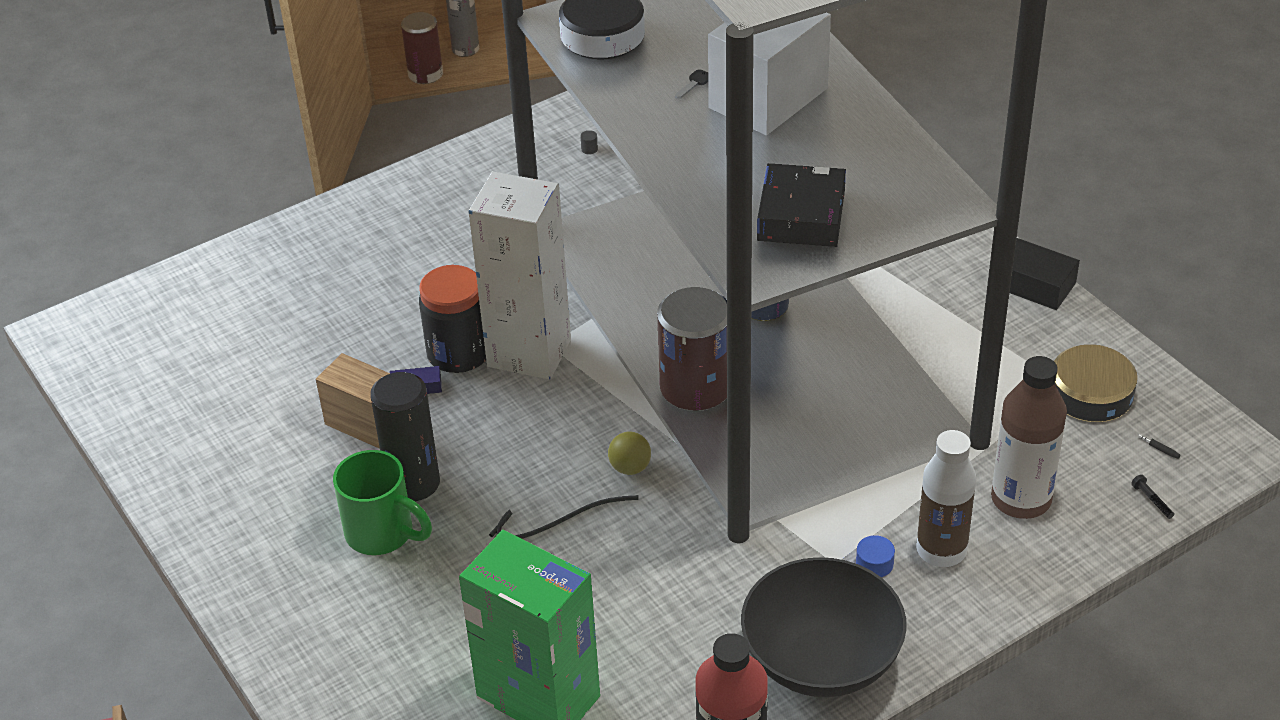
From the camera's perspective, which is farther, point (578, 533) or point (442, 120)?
point (442, 120)

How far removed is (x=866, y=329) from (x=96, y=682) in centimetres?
128.4

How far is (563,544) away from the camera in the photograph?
1.899m

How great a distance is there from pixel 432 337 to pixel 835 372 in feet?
1.370

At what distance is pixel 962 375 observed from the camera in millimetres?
2047

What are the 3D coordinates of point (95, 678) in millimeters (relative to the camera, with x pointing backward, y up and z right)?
(-2752, -443, -757)

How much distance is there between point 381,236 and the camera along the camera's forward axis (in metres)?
2.239

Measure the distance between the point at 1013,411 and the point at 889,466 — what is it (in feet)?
0.547

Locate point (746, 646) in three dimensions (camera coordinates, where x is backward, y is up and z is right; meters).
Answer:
(-1.623, -0.235, 0.087)

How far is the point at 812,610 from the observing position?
1.817 m

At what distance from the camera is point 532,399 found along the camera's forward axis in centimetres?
204.3

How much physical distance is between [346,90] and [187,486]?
5.427 feet

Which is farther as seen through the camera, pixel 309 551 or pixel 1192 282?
pixel 1192 282

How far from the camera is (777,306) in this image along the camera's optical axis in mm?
2089

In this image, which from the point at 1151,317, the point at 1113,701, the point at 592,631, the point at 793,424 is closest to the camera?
the point at 592,631

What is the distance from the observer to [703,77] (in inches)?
76.18

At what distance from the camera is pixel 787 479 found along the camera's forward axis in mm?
1939

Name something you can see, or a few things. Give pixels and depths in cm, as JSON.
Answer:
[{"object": "cylinder", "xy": [589, 142], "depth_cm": 232.3}, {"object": "bolt", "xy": [1151, 495], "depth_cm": 190.5}]
